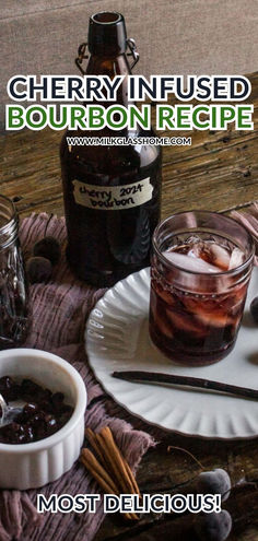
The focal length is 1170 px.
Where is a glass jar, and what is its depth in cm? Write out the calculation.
Pixel: (198, 285)
Endpoints: (189, 364), (207, 212)
Apparent size = sqrt((207 - 189)^2 + (364 - 212)^2) = 153 px
Actual size: about 11.7 cm
Depth = focal length * actual size / apparent size = 1170 * 11.7 / 153 = 89.5 cm
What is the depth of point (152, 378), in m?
0.885
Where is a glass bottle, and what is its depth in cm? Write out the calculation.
Pixel: (110, 176)
Endpoints: (108, 285), (110, 12)
Apparent size = sqrt((110 - 108)^2 + (285 - 12)^2) = 273 px
Actual size: about 22.2 cm
Depth = focal length * actual size / apparent size = 1170 * 22.2 / 273 = 95.1 cm
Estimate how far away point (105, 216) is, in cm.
94.9
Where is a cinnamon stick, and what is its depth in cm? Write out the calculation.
Pixel: (109, 466)
Endpoints: (89, 428), (138, 519)
Apparent size = sqrt((138 - 89)^2 + (519 - 428)^2) = 103 px
Actual size: about 7.4 cm
Depth = focal length * actual size / apparent size = 1170 * 7.4 / 103 = 84.1 cm
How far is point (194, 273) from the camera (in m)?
0.855
